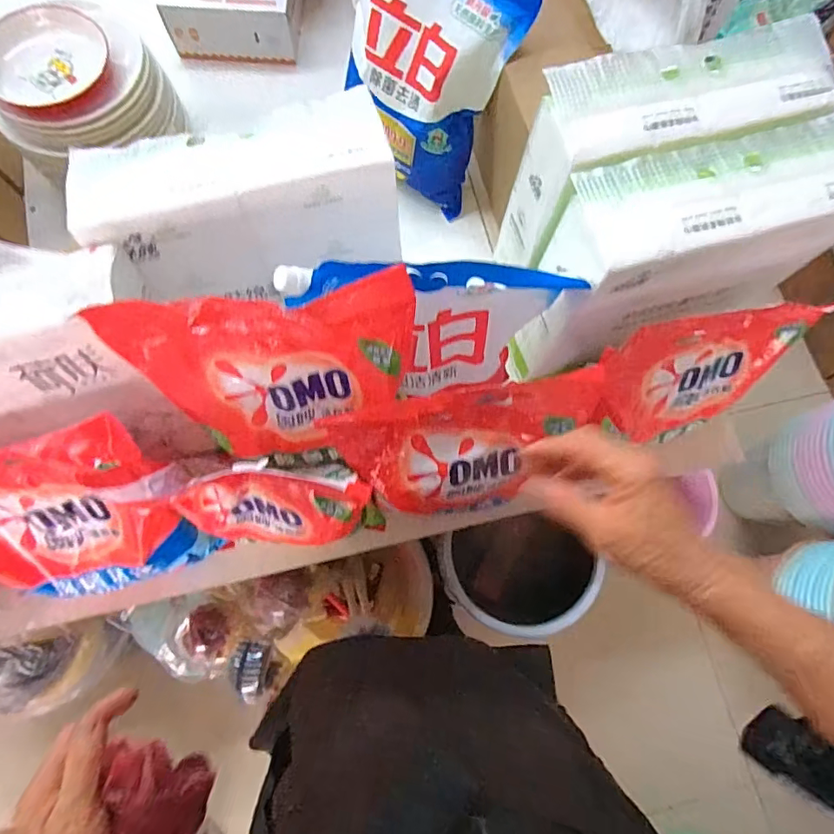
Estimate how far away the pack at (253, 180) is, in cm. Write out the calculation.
Edge pixels: (69, 232), (393, 160)
Physical size ≈ 35.5 cm
Size in pixels = √((393 − 69)² + (232 − 160)²) = 332 px
Focal length ≈ 500 px
Depth = focal length × physical size ÷ size in pixels = 500 × 35.5 ÷ 332 = 53.5 cm
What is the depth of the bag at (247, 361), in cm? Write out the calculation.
Edge pixels: (98, 336), (415, 294)
Physical size ≈ 32.3 cm
Size in pixels = √((415 − 98)² + (336 − 294)²) = 320 px
Depth = focal length × physical size ÷ size in pixels = 500 × 32.3 ÷ 320 = 50.5 cm
